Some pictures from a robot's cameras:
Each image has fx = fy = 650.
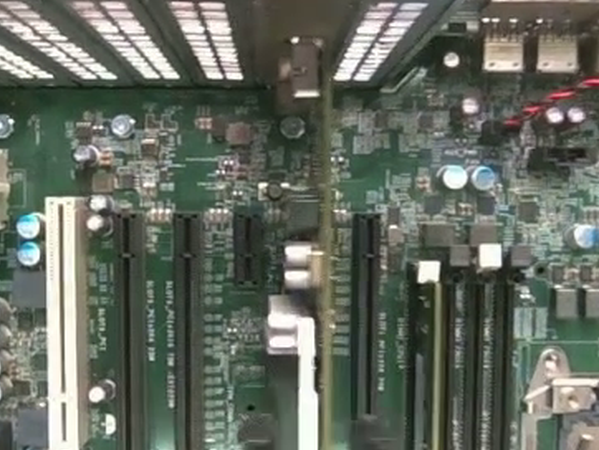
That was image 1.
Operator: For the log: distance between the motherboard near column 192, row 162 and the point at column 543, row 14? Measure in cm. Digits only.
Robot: 12.3
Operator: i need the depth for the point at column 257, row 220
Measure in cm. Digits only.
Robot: 22.5
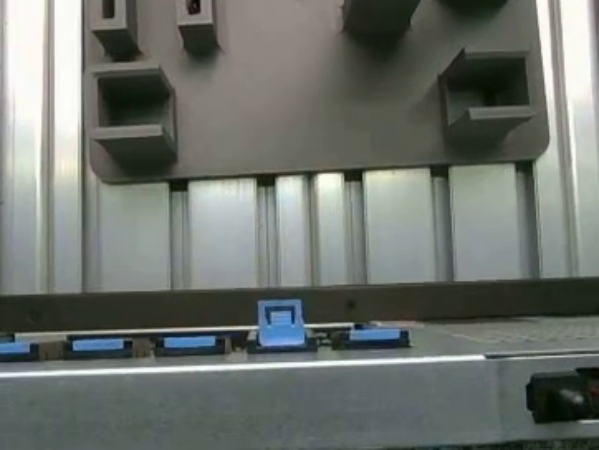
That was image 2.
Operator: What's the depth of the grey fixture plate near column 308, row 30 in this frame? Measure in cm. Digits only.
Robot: 30.4
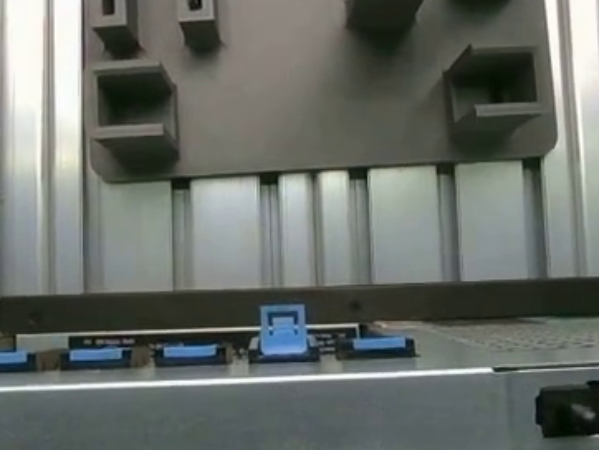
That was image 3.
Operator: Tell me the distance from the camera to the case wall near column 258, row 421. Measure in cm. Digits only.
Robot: 11.8
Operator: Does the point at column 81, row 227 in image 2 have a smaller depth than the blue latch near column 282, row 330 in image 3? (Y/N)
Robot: N
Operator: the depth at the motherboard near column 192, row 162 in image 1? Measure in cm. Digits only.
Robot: 22.7
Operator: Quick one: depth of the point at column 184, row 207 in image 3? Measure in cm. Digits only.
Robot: 29.4
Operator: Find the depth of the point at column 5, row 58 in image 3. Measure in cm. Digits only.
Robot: 30.0
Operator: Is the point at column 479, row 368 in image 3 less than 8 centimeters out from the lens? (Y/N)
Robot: N
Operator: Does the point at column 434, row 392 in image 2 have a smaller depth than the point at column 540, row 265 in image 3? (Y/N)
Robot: Y
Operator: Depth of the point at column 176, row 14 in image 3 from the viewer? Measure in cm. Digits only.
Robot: 29.8
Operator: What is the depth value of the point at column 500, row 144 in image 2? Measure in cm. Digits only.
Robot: 30.1
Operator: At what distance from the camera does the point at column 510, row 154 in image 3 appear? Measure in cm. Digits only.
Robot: 29.6
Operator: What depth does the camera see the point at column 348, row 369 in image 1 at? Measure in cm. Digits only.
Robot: 22.9
